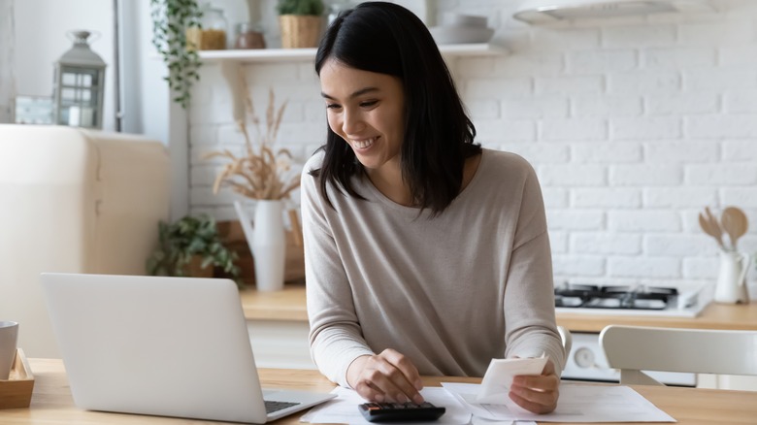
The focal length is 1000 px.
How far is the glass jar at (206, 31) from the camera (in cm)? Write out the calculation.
Edges: (206, 4), (206, 50)
Physical size ≈ 16.2 cm
Size in pixels = 50 - 4 = 46 px
Depth = focal length × physical size / size in pixels = 1000 × 16.2 / 46 = 352.2 cm
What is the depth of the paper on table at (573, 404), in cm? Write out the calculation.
Edges: (443, 384), (674, 422)
Physical size ≈ 35.8 cm
Size in pixels = √((674 - 443)² + (422 - 384)²) = 234 px
Depth = focal length × physical size / size in pixels = 1000 × 35.8 / 234 = 153.0 cm
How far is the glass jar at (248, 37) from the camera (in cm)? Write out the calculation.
Edges: (235, 36), (264, 36)
Physical size ≈ 10.0 cm
Size in pixels = 264 - 235 = 29 px
Depth = focal length × physical size / size in pixels = 1000 × 10.0 / 29 = 344.8 cm
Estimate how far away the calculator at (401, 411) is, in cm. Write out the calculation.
Edges: (360, 412), (445, 411)
Physical size ≈ 12.3 cm
Size in pixels = √((445 - 360)² + (412 - 411)²) = 85 px
Depth = focal length × physical size / size in pixels = 1000 × 12.3 / 85 = 144.7 cm
